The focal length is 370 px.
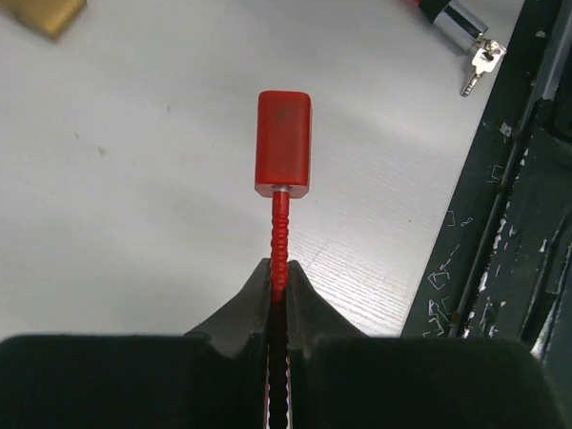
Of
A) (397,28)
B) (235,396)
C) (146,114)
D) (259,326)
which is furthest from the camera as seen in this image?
(397,28)

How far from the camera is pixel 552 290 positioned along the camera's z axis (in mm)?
284

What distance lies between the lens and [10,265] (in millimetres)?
265

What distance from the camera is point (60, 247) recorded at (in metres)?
0.270

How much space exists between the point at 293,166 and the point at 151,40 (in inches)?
10.36

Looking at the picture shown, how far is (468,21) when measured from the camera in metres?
0.311

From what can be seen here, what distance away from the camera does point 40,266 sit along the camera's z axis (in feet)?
0.874

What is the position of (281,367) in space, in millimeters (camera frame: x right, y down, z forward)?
(-1, 44, 107)

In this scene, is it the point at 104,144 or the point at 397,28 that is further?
the point at 397,28

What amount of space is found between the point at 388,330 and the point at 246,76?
0.231 metres

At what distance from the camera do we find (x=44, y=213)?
27.5cm

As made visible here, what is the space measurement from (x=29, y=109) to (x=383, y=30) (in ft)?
0.995

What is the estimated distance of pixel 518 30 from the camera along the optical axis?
35.9 cm

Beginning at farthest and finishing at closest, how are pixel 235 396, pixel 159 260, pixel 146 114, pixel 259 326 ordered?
pixel 146 114, pixel 159 260, pixel 259 326, pixel 235 396

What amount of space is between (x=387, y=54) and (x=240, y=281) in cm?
23.0

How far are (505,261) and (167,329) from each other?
0.262m

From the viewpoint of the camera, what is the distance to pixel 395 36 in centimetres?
32.8

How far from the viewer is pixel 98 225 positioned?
275 mm

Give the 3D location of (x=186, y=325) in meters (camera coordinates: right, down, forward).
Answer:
(-0.071, 0.080, 0.264)

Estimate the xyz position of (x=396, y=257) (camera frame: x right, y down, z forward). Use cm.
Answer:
(8.5, 3.3, 28.4)

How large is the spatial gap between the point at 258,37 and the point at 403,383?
13.16 inches

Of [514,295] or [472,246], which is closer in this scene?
[514,295]

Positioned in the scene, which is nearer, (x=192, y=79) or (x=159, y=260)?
(x=159, y=260)
